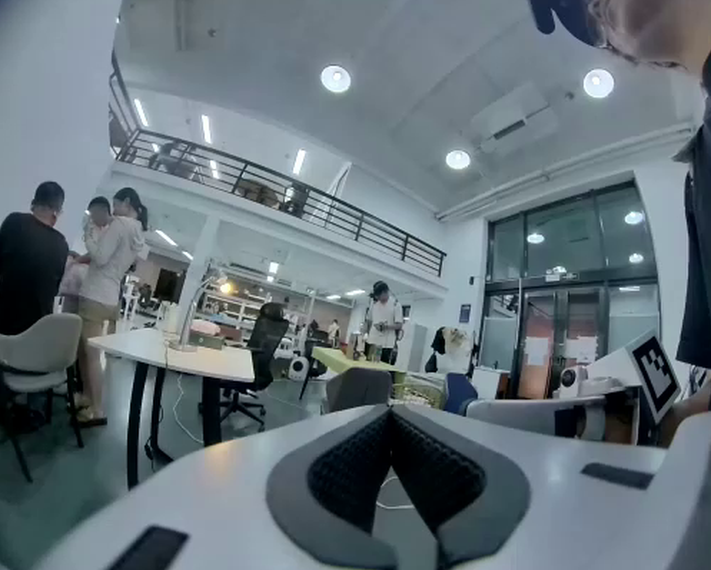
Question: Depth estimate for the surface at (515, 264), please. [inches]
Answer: Approximately 154.3 in.

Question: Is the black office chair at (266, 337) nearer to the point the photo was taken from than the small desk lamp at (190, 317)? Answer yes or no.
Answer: No

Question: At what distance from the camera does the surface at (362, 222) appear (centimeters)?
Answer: Somewhere near 465.8 cm.

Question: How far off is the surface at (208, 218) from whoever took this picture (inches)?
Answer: 126.9 in or so.

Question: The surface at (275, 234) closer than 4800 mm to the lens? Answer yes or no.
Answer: Yes

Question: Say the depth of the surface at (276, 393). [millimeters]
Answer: Approximately 2678 mm.

